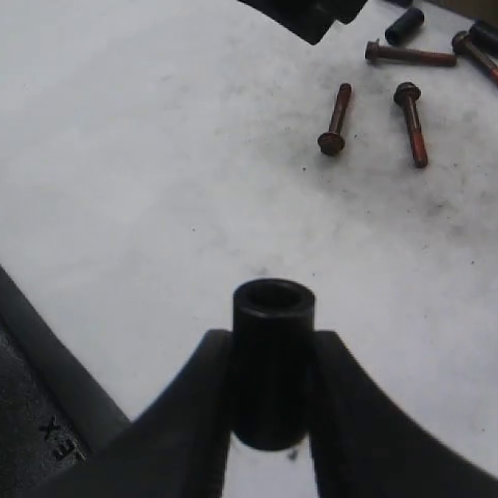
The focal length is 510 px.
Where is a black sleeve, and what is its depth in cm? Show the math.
Position in the image: (273, 363)
Endpoints: (273, 279), (273, 450)
Size in the image = 450 - 279 = 171 px
Real size ≈ 3.7 cm
Depth = focal length * real size / size in the image = 510 * 3.7 / 171 = 11.0 cm
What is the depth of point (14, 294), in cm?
36.1
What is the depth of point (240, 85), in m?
0.447
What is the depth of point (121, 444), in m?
0.072
